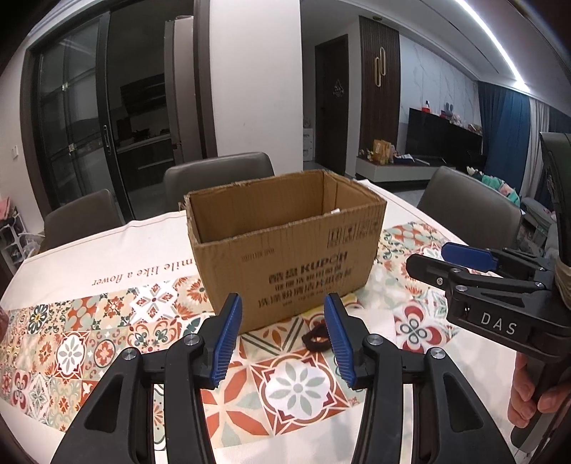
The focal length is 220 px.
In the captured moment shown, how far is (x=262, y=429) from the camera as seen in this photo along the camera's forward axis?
168 mm

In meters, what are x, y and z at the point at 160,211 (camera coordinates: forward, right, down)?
(2.196, -1.390, -0.360)

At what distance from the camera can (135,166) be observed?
8.567 ft

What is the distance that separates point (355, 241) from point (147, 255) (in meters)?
0.421

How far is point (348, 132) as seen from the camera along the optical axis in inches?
99.32

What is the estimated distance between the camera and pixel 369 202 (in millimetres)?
280

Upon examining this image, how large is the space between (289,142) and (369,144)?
1534 mm

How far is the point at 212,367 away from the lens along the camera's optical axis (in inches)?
2.68

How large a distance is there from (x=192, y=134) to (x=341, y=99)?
224.1 cm

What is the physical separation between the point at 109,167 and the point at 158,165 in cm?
188.1

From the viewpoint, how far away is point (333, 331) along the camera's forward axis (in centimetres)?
9.7

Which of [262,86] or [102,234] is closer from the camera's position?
[102,234]

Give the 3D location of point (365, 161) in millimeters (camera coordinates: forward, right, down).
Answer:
(2291, 959, -946)

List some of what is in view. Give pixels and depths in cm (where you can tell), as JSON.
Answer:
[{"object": "open cardboard box", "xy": [285, 242], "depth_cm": 21.2}, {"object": "dark brown hair tie", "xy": [316, 337]}]

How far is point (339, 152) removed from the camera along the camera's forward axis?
2873mm

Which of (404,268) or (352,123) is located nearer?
(404,268)

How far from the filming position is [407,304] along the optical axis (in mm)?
298

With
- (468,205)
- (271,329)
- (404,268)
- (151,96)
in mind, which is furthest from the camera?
(151,96)
